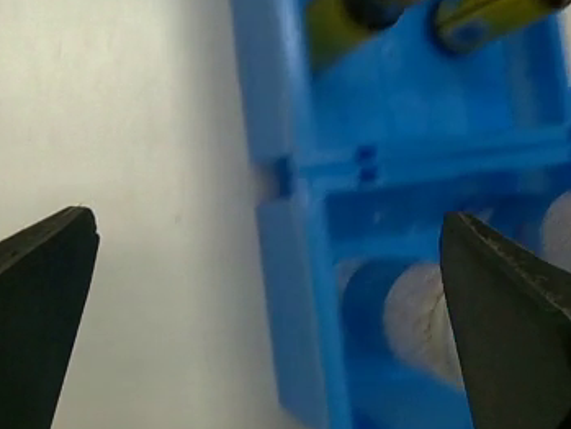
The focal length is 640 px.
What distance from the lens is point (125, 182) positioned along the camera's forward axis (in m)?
0.391

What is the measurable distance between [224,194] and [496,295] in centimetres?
31.3

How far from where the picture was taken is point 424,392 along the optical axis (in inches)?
16.95

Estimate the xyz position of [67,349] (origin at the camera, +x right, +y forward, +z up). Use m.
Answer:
(-0.046, 0.139, -0.028)

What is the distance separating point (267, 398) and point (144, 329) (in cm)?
9.1

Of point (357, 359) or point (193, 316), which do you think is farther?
point (357, 359)

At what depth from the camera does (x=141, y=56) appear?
396 mm

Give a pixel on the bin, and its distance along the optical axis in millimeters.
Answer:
[267,48], 346 millimeters

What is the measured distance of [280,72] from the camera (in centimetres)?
32.2

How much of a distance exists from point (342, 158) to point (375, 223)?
13.5cm

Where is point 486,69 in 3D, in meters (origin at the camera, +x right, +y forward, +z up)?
(0.154, 0.483, 0.111)

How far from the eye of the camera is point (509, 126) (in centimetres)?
48.8

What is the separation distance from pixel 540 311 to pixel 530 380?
0.012m

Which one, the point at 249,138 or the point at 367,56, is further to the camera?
the point at 367,56

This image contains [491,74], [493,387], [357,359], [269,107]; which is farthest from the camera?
[491,74]

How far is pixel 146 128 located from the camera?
396 mm

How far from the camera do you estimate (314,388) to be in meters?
0.346

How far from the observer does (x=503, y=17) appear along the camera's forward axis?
39.5cm
